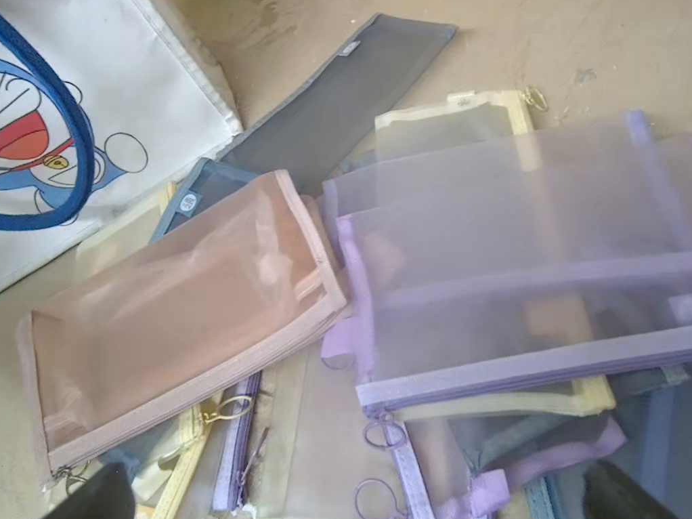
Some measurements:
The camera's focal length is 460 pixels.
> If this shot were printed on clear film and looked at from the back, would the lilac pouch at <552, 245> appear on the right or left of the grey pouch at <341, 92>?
left
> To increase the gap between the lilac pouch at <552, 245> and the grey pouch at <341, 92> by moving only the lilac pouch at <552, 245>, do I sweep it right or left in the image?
right
